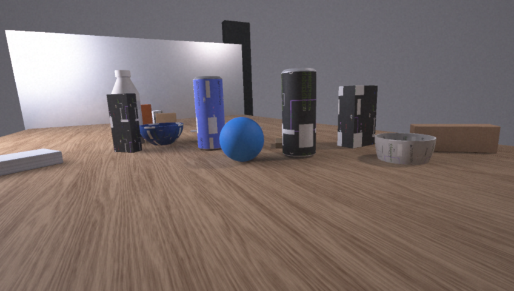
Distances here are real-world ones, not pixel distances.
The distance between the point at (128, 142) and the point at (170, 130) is 8.4 centimeters.
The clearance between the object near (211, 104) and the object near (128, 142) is 11.1 centimeters.
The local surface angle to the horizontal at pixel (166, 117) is 89°.
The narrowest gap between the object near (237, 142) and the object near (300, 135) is 3.4 centimeters.
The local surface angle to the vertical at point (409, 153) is 9°.
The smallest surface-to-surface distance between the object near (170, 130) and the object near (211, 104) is 6.9 centimeters.
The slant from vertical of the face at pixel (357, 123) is 0°.
